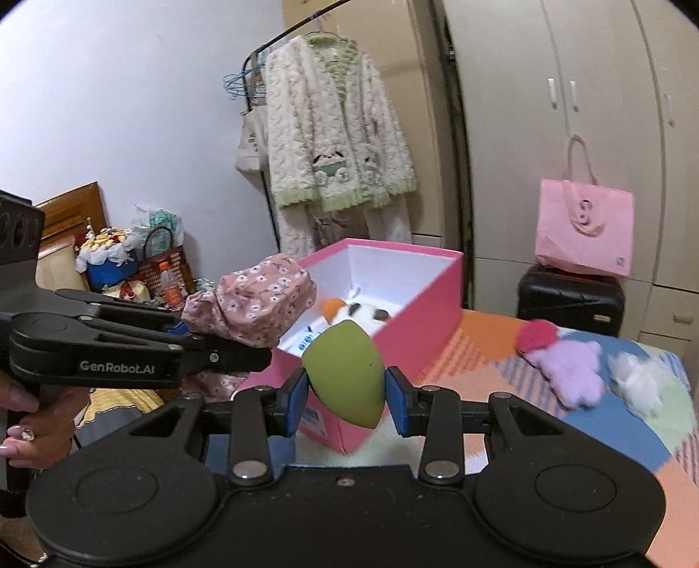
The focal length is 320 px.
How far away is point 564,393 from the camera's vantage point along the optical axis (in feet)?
0.893

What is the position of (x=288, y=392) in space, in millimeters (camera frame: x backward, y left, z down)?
(-108, 19, 31)

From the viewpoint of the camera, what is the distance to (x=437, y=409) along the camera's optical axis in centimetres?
8.7

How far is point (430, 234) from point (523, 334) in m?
1.008

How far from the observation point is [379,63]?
1.062m

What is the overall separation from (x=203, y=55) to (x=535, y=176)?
1481mm

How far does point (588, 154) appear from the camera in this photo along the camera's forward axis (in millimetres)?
715

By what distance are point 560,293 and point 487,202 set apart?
15.95 inches

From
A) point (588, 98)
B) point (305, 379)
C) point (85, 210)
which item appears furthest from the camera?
point (85, 210)

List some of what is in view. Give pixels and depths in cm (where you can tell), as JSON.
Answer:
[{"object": "pink bag", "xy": [583, 236], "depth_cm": 74.0}, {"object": "green egg-shaped sponge", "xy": [345, 376], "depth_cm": 13.5}, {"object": "cardigan", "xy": [332, 131], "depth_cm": 93.8}, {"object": "magenta pompom", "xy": [535, 334], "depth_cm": 35.4}, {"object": "purple plush", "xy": [568, 367], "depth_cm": 29.0}, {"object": "patchwork table", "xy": [621, 433]}]

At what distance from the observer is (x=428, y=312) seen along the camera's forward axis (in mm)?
358

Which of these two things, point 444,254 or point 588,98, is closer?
point 444,254

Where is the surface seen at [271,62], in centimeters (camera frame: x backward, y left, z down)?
(-81.0, 23.5, -76.5)

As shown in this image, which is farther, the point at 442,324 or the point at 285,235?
the point at 285,235

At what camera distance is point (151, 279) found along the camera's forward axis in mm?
1093

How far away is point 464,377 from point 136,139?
1.412 m

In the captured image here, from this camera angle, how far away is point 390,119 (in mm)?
1043

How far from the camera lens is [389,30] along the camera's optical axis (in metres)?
0.967
